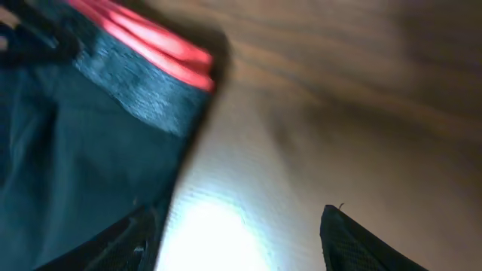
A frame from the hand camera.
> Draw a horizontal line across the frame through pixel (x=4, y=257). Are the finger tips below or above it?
above
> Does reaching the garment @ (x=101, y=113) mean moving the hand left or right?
left
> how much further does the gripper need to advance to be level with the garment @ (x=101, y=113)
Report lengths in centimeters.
about 12.3 cm
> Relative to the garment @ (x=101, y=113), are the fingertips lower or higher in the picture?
lower
